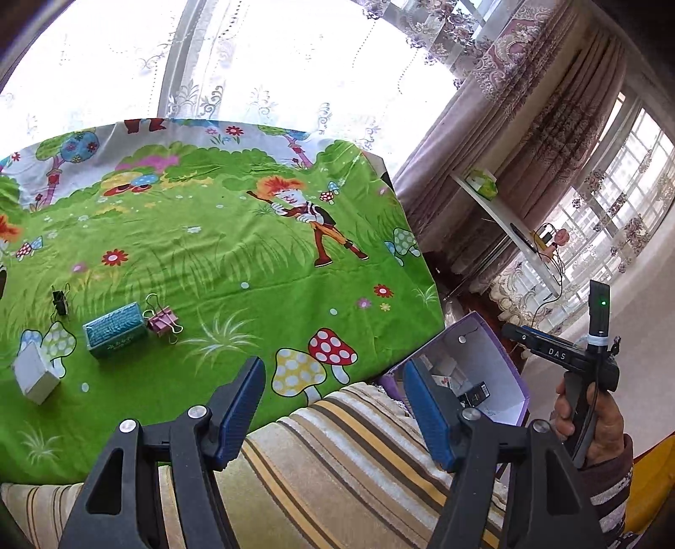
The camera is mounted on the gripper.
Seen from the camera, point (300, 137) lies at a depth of 62.1 cm.
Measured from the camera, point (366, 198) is 50.9 cm away.
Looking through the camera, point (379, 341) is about 34.6 cm away.
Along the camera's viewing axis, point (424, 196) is 100.6 cm out.
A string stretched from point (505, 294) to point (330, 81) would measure 167.2 cm.
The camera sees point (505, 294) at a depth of 153.4 cm.
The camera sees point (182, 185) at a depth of 38.5 cm.
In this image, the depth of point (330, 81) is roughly 57.4 cm.
